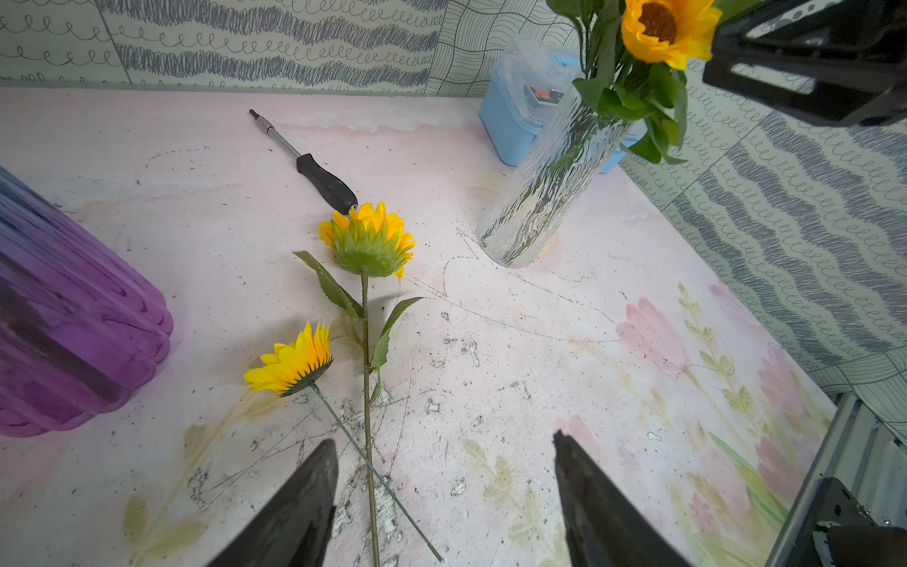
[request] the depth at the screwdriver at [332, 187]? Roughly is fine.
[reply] ~354 mm
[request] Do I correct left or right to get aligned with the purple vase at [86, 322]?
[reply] left
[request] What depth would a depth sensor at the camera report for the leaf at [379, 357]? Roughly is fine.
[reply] ~284 mm
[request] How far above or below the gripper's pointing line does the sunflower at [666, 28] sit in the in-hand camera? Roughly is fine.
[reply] 130 mm up
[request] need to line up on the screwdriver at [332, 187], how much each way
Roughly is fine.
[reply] 128 mm left / 10 mm up
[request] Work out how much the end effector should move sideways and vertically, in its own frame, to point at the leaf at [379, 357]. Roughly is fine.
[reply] 60 mm left / 101 mm down
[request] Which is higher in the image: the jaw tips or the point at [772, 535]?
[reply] the jaw tips
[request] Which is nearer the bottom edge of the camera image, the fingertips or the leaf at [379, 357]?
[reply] the fingertips
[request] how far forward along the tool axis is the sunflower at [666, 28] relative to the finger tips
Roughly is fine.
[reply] ~195 mm
